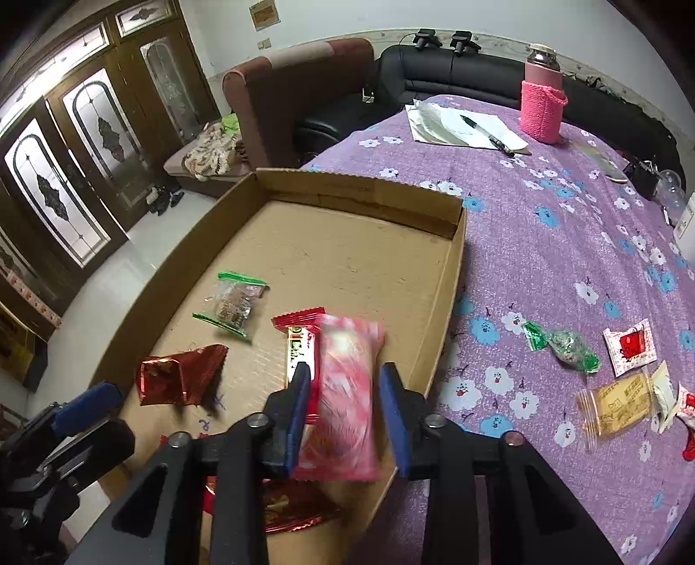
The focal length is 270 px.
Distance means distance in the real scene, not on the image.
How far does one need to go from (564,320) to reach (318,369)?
0.592 feet

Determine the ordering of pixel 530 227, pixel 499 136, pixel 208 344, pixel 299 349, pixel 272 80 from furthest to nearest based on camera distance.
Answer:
1. pixel 272 80
2. pixel 499 136
3. pixel 530 227
4. pixel 208 344
5. pixel 299 349

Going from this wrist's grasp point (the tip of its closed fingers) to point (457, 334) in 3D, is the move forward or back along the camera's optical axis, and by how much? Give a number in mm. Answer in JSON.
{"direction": "forward", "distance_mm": 33}

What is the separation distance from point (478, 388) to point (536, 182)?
0.270m

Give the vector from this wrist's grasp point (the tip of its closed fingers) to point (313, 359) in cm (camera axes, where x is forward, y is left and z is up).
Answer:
(0.9, 1.7, 0.5)

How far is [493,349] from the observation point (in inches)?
5.96

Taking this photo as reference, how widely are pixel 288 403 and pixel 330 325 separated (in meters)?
0.069

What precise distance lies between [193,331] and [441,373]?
0.181m

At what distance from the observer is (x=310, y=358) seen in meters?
0.140

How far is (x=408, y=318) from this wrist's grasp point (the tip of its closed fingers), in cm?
6.3

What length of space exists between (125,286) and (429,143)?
2.229m

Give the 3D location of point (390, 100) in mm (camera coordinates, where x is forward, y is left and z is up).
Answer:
(1123, -251, 1073)

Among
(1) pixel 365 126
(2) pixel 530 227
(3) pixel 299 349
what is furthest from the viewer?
(1) pixel 365 126

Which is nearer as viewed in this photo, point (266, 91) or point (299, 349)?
point (299, 349)

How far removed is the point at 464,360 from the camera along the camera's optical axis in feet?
0.497

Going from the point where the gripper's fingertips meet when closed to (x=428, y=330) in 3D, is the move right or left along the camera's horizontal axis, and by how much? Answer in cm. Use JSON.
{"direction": "right", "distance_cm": 5.2}

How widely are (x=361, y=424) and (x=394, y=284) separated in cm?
10.4

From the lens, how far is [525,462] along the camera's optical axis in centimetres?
5.1

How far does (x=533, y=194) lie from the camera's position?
0.227m

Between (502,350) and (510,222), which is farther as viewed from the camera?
(510,222)

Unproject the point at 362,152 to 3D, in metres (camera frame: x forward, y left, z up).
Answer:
(0.301, -0.024, 0.187)

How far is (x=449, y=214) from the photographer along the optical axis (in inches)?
7.40

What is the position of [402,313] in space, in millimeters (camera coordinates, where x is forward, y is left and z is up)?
(173, -38, -9)

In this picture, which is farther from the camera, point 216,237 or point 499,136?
point 499,136

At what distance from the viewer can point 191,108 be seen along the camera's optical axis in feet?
6.621

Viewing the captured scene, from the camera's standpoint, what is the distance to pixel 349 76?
111.7 centimetres

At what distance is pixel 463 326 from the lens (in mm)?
164
